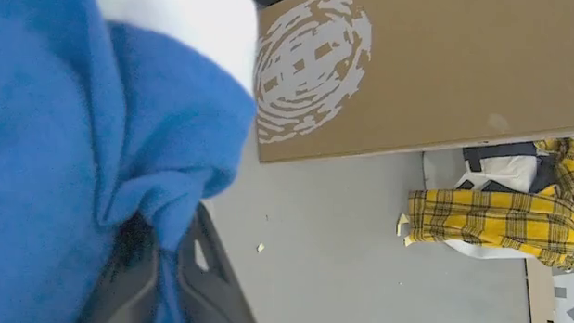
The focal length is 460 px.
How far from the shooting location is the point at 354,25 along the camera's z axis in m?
0.62

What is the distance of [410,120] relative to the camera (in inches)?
23.49

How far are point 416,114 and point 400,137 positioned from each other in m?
0.03

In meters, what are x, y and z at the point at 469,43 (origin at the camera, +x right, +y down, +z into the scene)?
(0.191, -0.129, 0.556)

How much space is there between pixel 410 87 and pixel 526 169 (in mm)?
509

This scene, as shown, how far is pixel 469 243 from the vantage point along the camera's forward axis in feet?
3.34

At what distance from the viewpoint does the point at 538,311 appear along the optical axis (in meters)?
1.55

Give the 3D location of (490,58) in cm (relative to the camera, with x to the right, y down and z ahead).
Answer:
(20.8, -11.0, 54.9)

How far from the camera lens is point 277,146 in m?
0.70

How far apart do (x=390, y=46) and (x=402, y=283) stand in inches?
21.75

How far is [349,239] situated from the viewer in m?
0.86

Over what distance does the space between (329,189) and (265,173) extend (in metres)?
0.16

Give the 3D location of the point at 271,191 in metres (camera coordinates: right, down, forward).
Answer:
(-0.028, 0.047, 0.723)

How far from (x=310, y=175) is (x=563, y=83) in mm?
374

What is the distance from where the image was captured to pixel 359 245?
888mm

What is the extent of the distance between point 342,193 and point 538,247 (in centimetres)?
37.0

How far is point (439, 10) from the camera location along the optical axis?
0.57 metres

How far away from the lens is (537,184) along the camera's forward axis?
3.249ft
